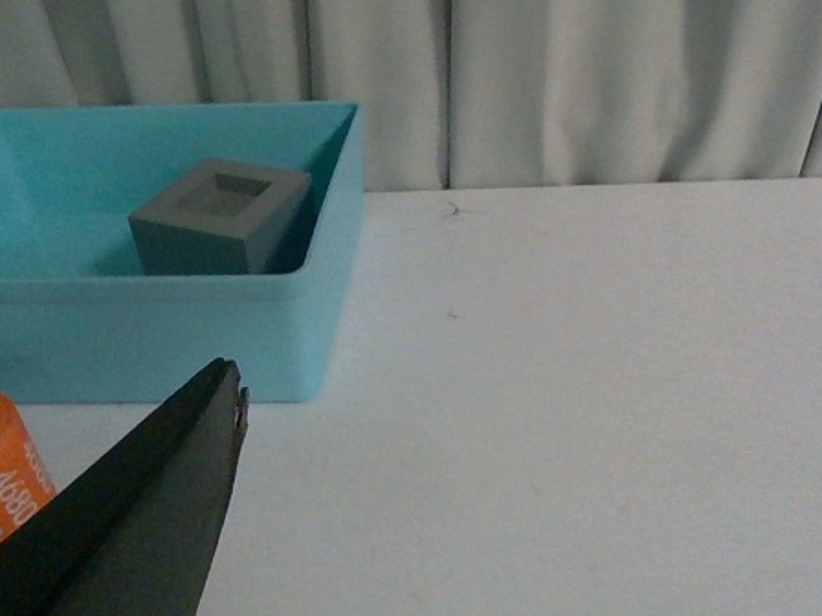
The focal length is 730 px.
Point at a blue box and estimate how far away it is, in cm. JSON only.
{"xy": [39, 255], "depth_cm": 60.0}
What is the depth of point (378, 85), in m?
0.608
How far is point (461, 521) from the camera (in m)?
0.381
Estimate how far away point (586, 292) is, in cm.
54.3
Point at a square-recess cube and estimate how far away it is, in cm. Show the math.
Pixel: (228, 219)
Edge pixels: (131, 217), (299, 217)
Size in pixels = 299 − 131 = 168 px
Real size ≈ 11.0 cm
Distance from the camera = focal length × real size / size in pixels = 730 × 11.0 / 168 = 47.8 cm
